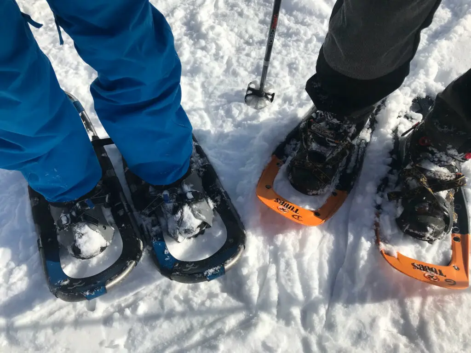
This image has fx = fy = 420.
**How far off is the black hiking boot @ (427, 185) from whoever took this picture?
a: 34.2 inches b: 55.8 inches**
a: 34.2 inches

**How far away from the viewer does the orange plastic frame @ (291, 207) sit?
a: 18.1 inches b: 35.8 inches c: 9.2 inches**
b: 35.8 inches

